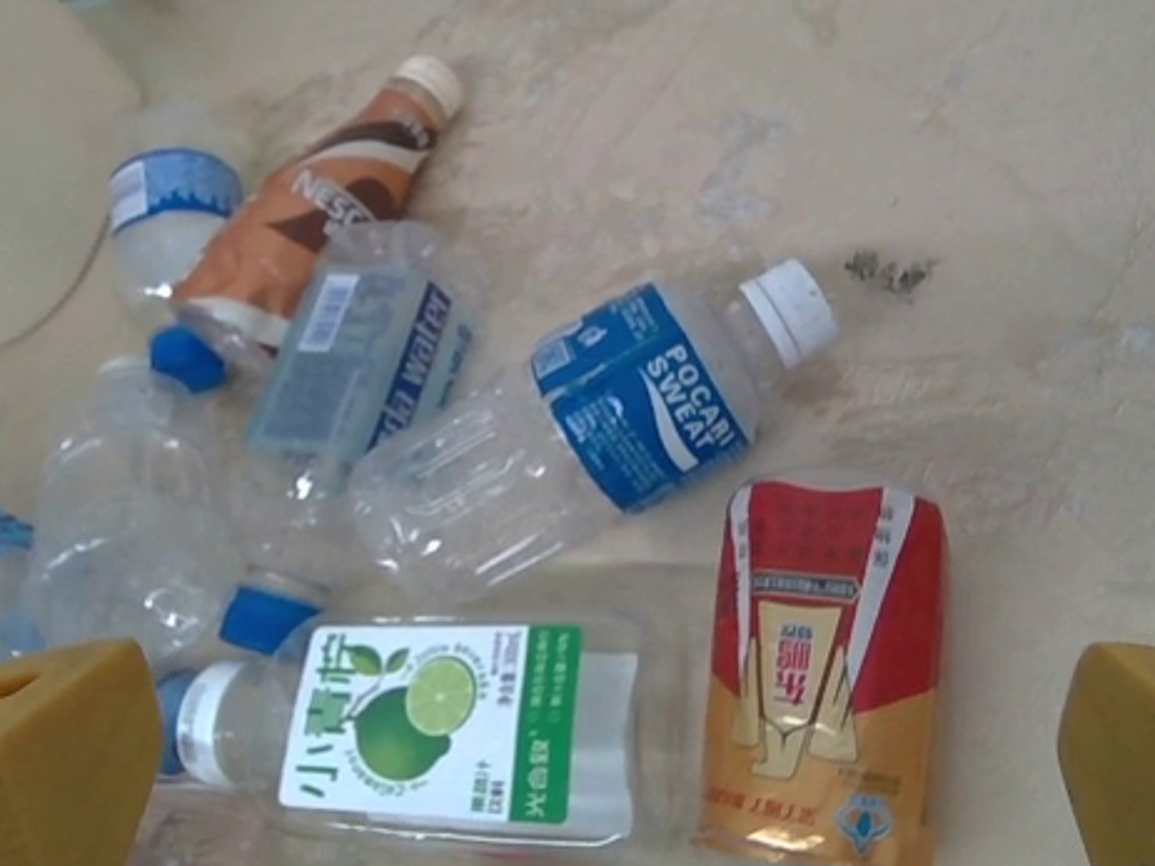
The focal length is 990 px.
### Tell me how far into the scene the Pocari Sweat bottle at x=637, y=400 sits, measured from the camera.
11.4 inches.

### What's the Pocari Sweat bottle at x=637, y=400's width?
2.4 inches.

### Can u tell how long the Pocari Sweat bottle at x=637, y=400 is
6.3 inches.

